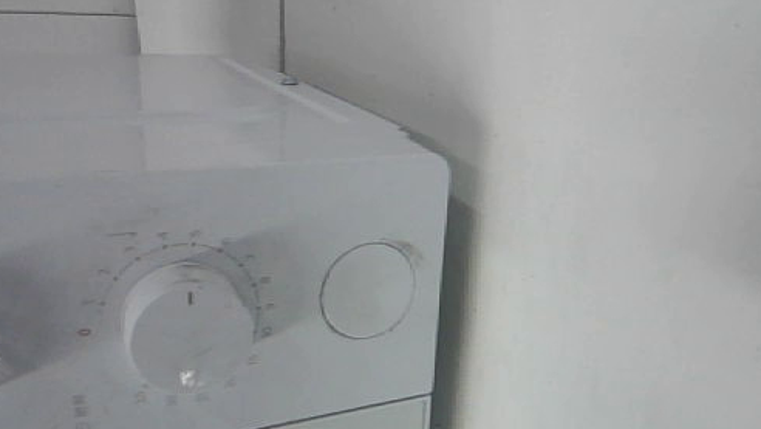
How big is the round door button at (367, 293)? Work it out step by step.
Physical span ~ 3.4 cm
Edge pixels: (367, 243), (367, 338)
Span in the image = 338 - 243 = 95 px
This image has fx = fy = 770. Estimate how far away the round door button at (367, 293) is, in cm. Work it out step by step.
Distance from the camera = focal length * physical span / span in the image = 770 * 3.4 / 95 = 27.6 cm
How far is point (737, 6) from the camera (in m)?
0.176
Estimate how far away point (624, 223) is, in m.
0.213
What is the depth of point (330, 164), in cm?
24.5
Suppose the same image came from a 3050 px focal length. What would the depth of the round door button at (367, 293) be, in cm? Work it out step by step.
Distance from the camera = focal length * physical span / span in the image = 3050 * 3.4 / 95 = 109.2 cm
